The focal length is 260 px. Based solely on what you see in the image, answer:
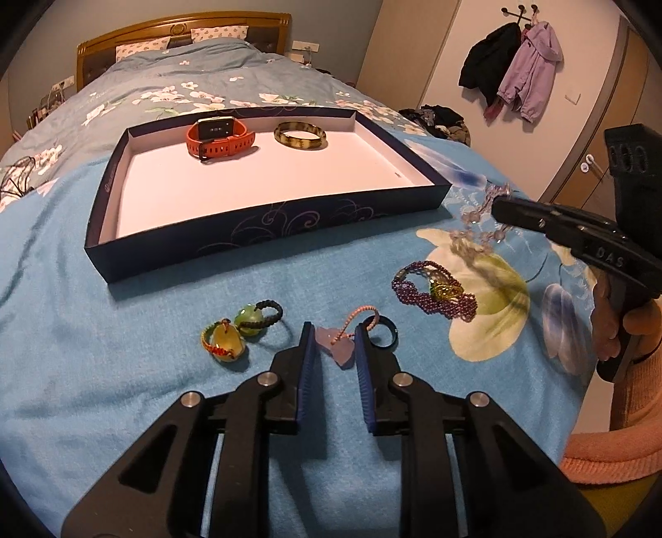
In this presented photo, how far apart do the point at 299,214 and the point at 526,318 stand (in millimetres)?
210

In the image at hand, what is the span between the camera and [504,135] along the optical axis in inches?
46.23

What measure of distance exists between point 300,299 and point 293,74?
127.4cm

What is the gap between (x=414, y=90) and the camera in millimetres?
1623

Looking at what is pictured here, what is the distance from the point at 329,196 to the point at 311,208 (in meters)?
0.01

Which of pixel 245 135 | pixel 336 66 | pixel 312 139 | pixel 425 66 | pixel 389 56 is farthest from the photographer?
pixel 336 66

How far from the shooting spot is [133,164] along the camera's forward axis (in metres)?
0.18

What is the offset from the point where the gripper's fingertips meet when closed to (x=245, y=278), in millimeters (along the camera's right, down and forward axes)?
(-51, -28, 11)

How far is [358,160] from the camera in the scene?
0.877ft

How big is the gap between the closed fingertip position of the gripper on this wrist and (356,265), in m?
0.06

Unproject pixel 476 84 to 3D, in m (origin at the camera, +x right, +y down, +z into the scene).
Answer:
(0.884, -1.129, 1.078)

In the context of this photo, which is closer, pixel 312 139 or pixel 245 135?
pixel 245 135

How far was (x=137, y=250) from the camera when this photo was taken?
110mm

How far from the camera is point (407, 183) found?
0.26 m

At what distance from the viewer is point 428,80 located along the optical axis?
4.845ft

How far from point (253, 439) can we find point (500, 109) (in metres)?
1.82

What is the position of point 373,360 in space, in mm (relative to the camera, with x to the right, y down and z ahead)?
(15, 35, 91)

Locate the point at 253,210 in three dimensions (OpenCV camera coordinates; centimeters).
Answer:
(-4.5, -3.2, 13.6)

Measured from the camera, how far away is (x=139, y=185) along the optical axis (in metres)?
0.17

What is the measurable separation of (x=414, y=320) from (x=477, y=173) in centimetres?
35.2

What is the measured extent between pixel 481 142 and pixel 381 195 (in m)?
1.68

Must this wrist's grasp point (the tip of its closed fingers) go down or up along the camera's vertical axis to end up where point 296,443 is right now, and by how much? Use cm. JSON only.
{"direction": "down", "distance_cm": 4.3}

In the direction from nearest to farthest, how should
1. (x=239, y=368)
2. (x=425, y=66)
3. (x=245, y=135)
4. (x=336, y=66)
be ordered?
(x=239, y=368) < (x=245, y=135) < (x=425, y=66) < (x=336, y=66)

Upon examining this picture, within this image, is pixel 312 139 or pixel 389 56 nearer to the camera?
pixel 312 139

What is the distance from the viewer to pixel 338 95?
83.5 cm

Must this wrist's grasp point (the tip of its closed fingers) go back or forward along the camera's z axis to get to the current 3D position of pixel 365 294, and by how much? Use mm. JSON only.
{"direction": "forward", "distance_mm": 25}

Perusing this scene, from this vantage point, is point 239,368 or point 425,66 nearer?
point 239,368
